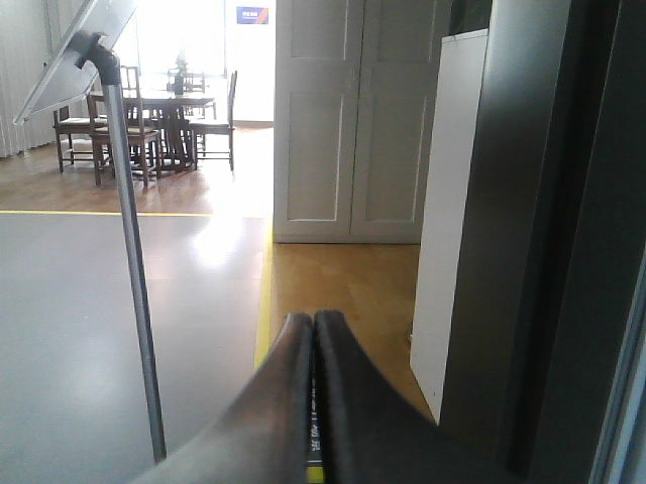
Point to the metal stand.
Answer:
(136, 303)
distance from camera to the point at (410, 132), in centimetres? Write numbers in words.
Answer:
two hundred sixty-one centimetres
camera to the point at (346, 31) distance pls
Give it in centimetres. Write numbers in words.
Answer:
two hundred forty-three centimetres
